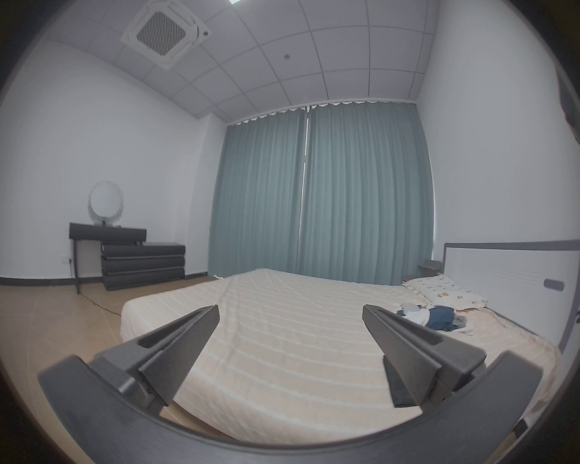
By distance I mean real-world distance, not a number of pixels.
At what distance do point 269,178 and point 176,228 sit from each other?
1748mm

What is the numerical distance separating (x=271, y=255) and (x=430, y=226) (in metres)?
2.11

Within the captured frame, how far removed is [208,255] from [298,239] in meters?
1.68

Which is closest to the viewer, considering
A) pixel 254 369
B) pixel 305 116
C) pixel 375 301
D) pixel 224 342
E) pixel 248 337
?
pixel 254 369

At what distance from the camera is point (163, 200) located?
2.04 meters

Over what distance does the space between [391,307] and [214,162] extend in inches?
125.39

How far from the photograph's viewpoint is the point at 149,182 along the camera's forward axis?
5.845ft

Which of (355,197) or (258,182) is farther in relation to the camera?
(258,182)

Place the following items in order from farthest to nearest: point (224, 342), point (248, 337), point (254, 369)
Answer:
point (248, 337) → point (224, 342) → point (254, 369)

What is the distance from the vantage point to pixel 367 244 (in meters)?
1.76

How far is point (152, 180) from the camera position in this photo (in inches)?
71.88

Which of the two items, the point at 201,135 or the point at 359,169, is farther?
the point at 201,135

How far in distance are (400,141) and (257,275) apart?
7.957 ft

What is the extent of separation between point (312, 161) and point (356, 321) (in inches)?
77.20

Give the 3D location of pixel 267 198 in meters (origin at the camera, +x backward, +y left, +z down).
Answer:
(-2.239, 0.323, -0.485)

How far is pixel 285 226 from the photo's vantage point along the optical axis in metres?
2.12

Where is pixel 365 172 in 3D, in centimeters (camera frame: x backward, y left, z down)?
(-179.0, -96.6, -75.0)

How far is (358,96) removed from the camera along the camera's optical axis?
1.74m

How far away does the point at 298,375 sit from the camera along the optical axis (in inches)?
14.26

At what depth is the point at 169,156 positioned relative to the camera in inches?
79.23

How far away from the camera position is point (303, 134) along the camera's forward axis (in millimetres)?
2105

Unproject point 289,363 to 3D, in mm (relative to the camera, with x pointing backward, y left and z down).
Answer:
(-415, 1, 424)

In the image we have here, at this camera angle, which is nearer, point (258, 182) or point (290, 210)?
point (290, 210)
